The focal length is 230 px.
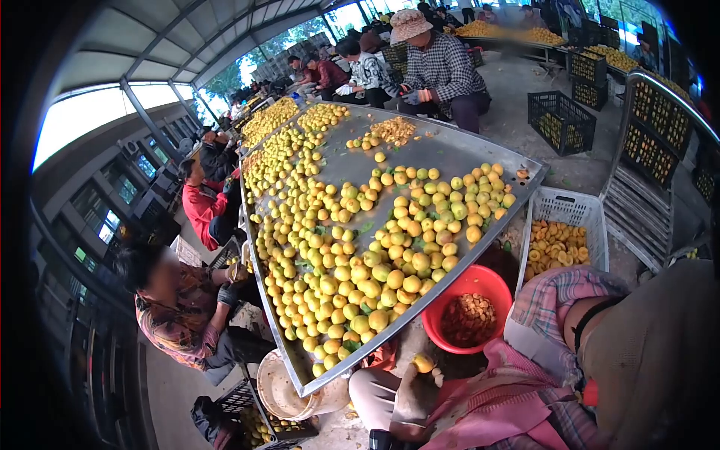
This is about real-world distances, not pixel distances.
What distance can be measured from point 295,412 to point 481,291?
0.91m

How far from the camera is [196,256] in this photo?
136.7 centimetres

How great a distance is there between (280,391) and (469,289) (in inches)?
35.30

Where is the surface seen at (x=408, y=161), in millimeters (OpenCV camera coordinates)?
(125, -280, 951)

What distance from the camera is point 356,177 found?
1.03 meters

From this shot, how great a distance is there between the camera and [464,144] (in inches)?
34.69

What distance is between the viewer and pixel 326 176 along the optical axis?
1.14 metres

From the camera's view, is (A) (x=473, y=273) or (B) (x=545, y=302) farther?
(A) (x=473, y=273)

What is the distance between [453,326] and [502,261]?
425 millimetres

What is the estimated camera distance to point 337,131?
1.45 metres

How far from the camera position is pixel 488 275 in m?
0.71

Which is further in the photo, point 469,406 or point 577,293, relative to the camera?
point 469,406

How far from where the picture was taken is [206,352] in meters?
0.59

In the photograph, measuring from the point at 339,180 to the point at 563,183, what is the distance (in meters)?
1.31

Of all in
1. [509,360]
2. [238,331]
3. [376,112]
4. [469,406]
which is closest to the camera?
[469,406]

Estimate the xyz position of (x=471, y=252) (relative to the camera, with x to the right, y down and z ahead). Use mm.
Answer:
(239, 67, 557)

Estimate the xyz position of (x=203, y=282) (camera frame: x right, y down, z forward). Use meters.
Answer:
(-0.795, 0.252, 0.797)

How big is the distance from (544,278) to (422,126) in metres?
1.04

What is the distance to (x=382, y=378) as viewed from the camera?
51.7 cm

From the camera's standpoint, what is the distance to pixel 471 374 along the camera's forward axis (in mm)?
758

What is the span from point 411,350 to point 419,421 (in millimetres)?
576

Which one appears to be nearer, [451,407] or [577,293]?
[577,293]

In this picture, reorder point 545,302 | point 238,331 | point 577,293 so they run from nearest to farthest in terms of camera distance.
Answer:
point 577,293 → point 545,302 → point 238,331
